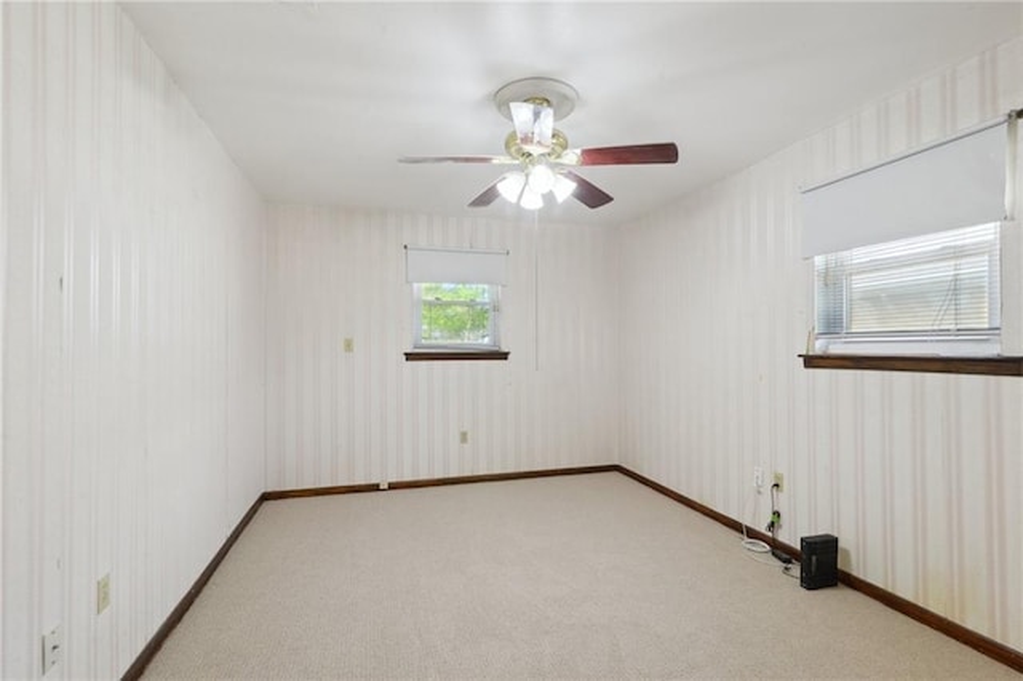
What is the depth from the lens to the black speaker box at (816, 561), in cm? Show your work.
Edge pixels: (819, 534), (819, 589)
Real span parallel to the image plane ≈ 27.2 cm
Apparent span = 589 − 534 = 55 px
Focal length ≈ 500 px
Distance from the camera = focal length × real span ÷ apparent span = 500 × 27.2 ÷ 55 = 247.3 cm
